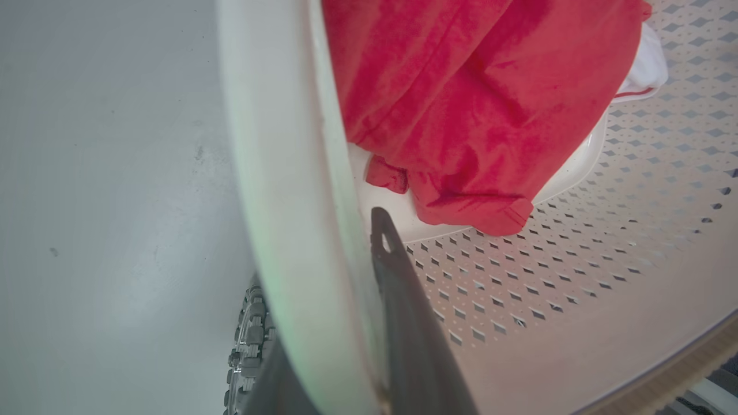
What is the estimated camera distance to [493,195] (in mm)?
232

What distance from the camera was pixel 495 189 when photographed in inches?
8.97
